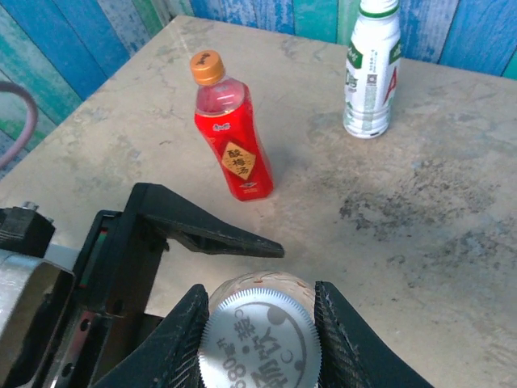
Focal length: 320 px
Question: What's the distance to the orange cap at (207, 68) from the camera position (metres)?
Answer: roughly 0.284 m

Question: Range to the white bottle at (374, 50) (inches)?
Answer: roughly 13.9 in

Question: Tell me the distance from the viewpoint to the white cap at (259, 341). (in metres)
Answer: roughly 0.080 m

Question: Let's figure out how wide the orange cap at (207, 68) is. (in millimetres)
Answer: roughly 29 mm

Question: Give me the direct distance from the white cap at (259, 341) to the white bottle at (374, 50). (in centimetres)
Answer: roughly 36.0 cm

